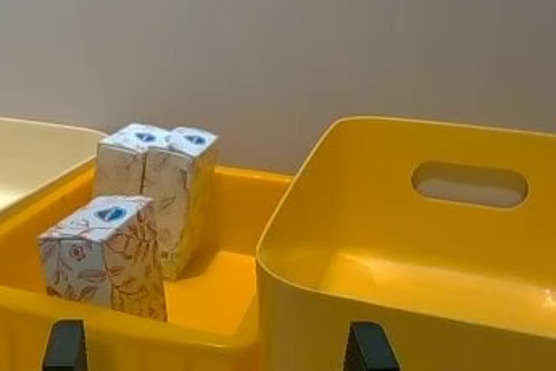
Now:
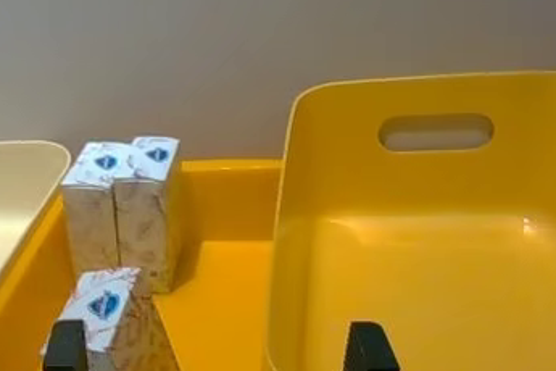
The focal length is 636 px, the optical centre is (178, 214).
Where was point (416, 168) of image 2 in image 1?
[444, 218]
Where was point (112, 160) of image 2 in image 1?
[151, 137]
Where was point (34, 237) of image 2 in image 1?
[59, 189]
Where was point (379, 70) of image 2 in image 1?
[422, 111]
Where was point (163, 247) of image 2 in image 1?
[180, 228]
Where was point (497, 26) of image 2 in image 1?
[542, 86]
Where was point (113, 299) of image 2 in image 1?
[120, 211]
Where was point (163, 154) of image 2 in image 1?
[200, 140]
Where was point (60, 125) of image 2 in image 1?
[111, 116]
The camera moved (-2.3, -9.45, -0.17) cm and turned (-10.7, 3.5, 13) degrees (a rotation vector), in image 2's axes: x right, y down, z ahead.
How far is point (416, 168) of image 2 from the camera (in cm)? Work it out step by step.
In image 1: (444, 218)
Lens distortion: small
With the camera's turn undone = (444, 218) rotated by (10.7, -3.5, -13) degrees = (386, 44)
Shift in y = 44 - 168 = -124 px
Pixels from centre = 44 - 214 = -170 px
Depth = (focal length × move down - pixels from centre × move ahead) / shift = (636 × (-9.45) - (-170) × (-0.17)) / (-124) = (-6010.2 - 28.9) / (-124) = -6039.1 / (-124) = 48.7 cm
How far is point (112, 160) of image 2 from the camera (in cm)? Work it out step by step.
In image 1: (151, 137)
Lens distortion: small
With the camera's turn undone = (151, 137) rotated by (10.7, -3.5, -13) degrees = (79, 26)
Shift in y = 26 - 160 = -134 px
Pixels from centre = 26 - 214 = -188 px
Depth = (focal length × move down - pixels from centre × move ahead) / shift = (636 × (-9.45) - (-188) × (-0.17)) / (-134) = (-6010.2 - 31.96) / (-134) = -6042.16 / (-134) = 45.1 cm
